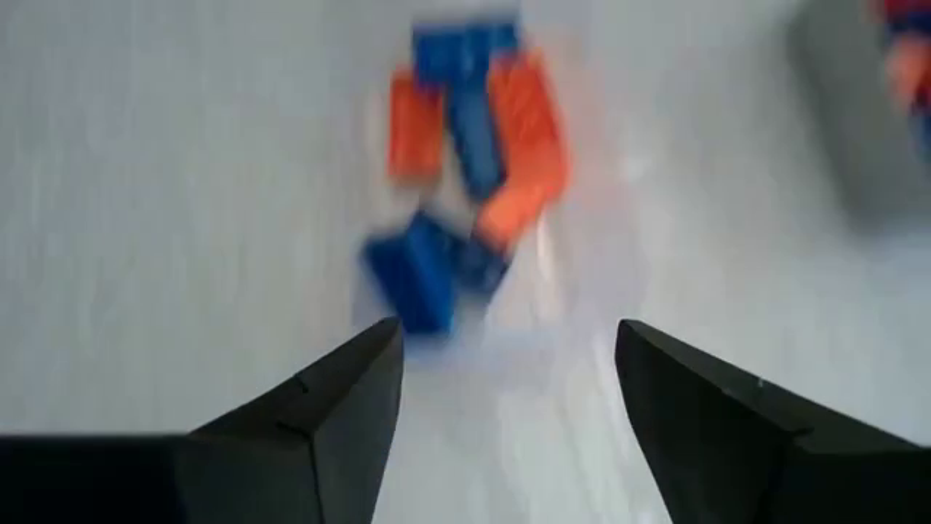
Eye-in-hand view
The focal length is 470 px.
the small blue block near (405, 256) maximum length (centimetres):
5.8
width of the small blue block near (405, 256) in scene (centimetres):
3.8
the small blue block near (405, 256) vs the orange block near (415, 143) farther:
orange block
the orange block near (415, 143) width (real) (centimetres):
3.1
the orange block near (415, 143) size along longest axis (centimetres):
5.8
